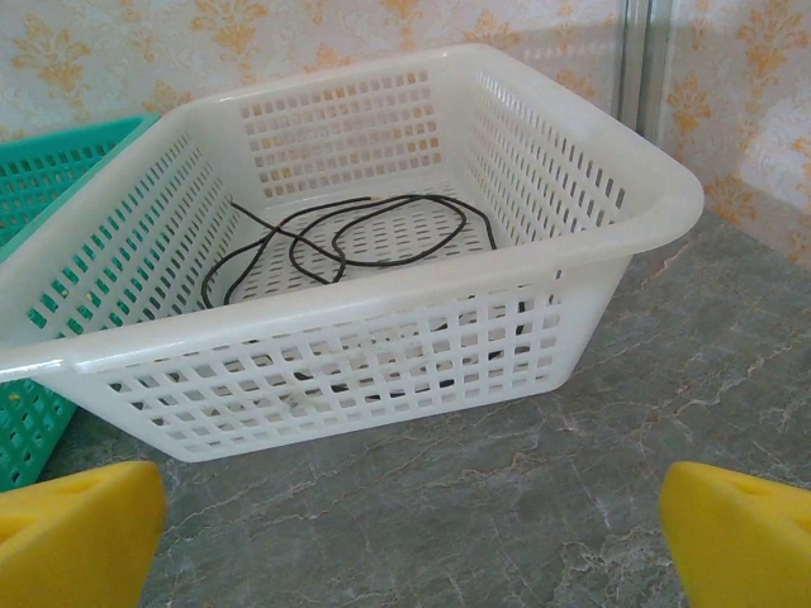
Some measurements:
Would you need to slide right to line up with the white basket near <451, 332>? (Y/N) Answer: Y
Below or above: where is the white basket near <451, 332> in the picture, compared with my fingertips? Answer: Above.
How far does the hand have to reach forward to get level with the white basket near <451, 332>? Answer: Approximately 8.1 cm.
